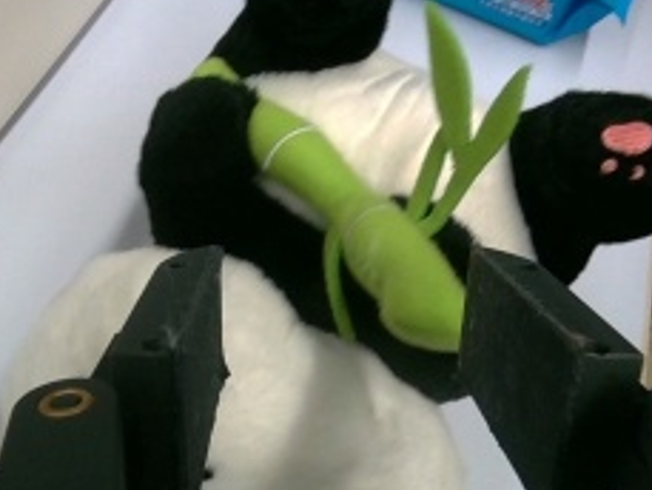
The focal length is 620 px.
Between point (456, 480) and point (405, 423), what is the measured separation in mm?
27

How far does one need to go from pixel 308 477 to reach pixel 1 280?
183 millimetres

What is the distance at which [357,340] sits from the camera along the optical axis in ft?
0.535

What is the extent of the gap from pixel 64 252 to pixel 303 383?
0.546ft

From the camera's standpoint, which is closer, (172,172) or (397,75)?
(172,172)

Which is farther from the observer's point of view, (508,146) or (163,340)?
(508,146)

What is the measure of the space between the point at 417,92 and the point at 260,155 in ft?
0.180

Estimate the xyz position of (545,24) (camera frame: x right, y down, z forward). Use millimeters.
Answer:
(115, -116, 333)

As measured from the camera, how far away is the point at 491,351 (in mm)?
93

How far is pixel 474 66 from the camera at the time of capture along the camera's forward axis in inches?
13.23

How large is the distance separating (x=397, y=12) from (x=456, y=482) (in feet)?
0.861

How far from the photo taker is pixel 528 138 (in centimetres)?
18.8

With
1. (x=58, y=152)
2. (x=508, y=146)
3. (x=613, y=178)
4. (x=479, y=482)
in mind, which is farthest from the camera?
(x=58, y=152)

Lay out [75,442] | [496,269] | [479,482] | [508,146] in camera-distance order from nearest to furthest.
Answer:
[75,442] < [496,269] < [508,146] < [479,482]

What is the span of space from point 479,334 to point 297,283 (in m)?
0.083

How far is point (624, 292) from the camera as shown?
0.294 meters

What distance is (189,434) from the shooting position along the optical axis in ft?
0.245

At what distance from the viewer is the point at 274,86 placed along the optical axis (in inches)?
7.60

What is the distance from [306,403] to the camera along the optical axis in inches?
5.63

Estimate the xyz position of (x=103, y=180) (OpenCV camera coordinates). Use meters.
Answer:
(-0.103, -0.030, 0.283)

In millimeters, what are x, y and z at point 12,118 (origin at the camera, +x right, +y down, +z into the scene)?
(-151, -61, 290)

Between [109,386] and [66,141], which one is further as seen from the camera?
[66,141]

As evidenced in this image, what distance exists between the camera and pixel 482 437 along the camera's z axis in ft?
0.850
